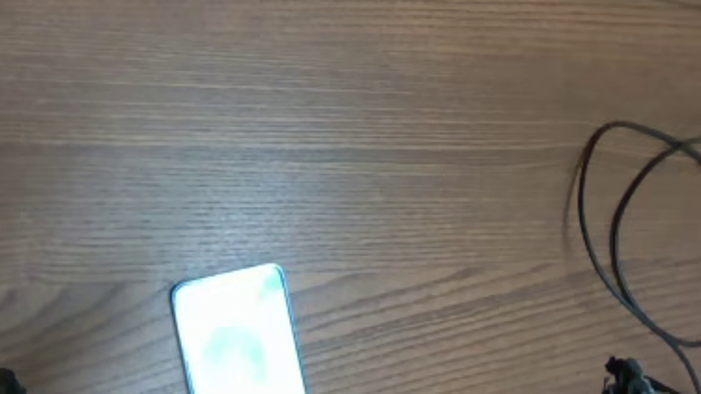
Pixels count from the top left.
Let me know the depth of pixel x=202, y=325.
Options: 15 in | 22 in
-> 15 in
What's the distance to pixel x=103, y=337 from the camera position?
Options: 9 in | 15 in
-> 15 in
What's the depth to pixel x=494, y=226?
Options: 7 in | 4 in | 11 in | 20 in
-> 20 in
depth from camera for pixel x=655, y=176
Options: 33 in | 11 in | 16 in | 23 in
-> 23 in
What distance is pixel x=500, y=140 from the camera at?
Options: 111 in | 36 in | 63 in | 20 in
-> 20 in
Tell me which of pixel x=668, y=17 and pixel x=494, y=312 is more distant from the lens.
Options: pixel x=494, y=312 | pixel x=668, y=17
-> pixel x=668, y=17
